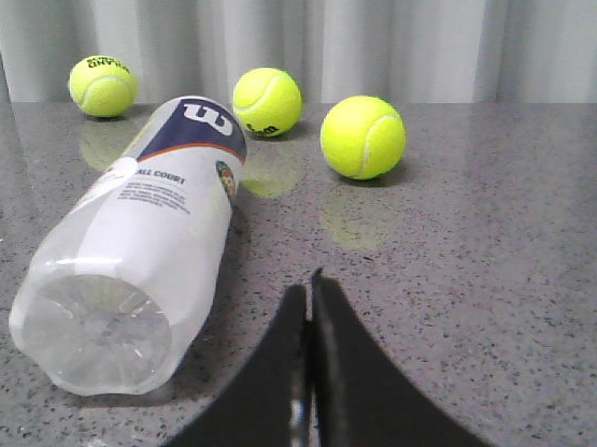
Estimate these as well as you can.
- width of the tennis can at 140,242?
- My estimate is 7.0 cm.
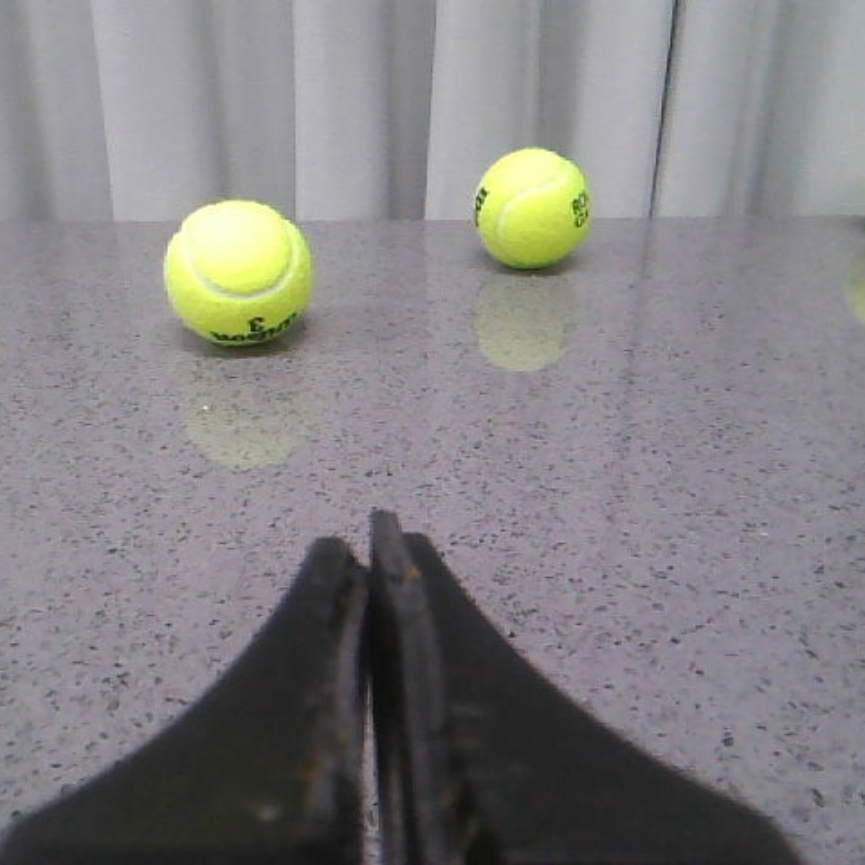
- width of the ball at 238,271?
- My estimate is 6.6 cm.
